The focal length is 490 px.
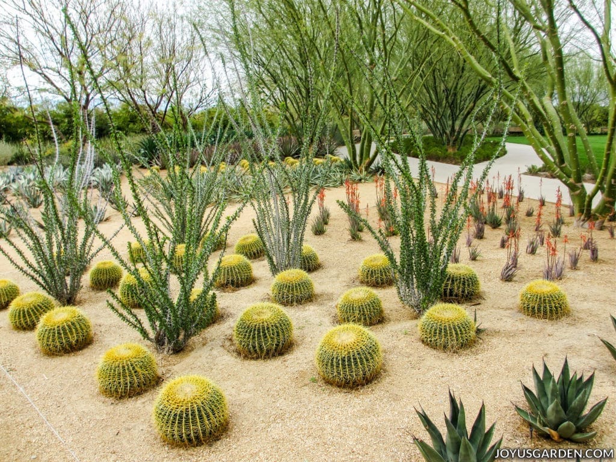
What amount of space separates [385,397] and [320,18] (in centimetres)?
947

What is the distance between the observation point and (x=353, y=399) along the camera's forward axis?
2.96 metres

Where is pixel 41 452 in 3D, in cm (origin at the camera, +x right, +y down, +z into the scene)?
(-145, 121, 264)

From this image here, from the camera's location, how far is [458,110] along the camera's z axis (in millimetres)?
14648

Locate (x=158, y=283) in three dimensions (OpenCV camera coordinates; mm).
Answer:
(-1068, 372, 3467)

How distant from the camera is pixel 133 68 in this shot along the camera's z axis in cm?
1839

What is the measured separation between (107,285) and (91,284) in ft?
0.58

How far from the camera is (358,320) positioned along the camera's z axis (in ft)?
12.6

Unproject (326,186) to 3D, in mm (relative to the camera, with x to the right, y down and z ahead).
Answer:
(410, -957, 10500)

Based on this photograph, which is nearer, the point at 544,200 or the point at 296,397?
the point at 296,397

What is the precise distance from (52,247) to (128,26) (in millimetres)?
16360

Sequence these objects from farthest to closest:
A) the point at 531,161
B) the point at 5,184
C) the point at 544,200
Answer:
the point at 531,161
the point at 5,184
the point at 544,200

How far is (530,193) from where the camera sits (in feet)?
28.8

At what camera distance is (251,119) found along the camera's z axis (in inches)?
182

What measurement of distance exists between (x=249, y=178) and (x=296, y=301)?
6038 mm

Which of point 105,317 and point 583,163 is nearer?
point 105,317

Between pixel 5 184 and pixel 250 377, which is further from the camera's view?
pixel 5 184

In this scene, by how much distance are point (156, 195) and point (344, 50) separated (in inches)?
266

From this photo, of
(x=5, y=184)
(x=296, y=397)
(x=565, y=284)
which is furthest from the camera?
(x=5, y=184)

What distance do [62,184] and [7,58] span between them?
15799mm

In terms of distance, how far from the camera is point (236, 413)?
290cm

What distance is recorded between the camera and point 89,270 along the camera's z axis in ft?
19.0

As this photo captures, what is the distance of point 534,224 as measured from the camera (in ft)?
21.4
